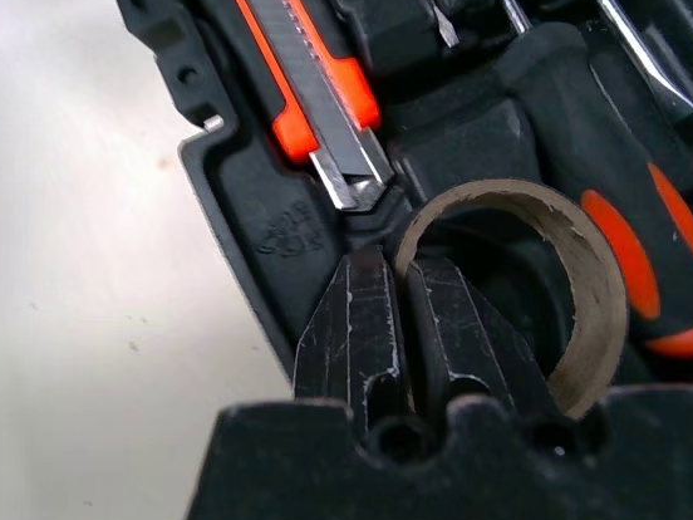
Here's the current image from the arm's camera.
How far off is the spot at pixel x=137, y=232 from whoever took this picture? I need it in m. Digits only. 0.146
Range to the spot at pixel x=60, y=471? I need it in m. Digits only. 0.136
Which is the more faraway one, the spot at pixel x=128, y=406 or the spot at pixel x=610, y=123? spot at pixel x=128, y=406
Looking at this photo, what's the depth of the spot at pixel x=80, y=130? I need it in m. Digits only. 0.154
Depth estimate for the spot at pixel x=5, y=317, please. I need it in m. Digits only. 0.145
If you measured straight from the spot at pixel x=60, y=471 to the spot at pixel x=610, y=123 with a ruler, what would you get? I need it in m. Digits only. 0.167
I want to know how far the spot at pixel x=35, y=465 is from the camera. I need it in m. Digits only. 0.137
